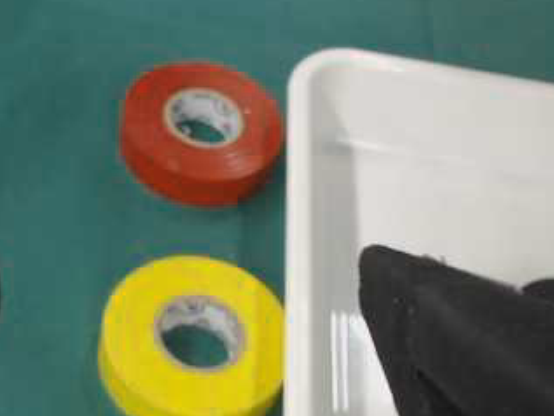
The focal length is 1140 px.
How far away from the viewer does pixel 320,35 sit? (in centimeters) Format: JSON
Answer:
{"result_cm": 58.0}
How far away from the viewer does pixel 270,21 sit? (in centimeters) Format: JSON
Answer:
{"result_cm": 57.7}
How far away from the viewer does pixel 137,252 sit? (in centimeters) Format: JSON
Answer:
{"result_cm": 46.4}
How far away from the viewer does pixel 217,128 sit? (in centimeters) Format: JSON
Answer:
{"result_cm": 51.7}
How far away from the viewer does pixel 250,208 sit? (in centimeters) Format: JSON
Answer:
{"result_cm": 49.4}
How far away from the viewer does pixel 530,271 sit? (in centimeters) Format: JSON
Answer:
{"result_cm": 50.7}
